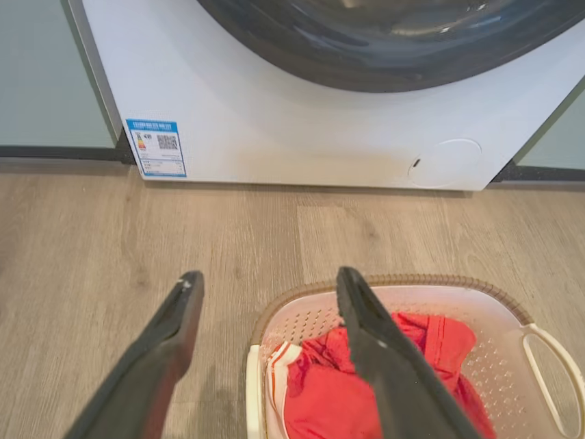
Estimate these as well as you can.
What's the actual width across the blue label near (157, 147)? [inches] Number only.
2.8

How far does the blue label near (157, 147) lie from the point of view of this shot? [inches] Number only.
19.3

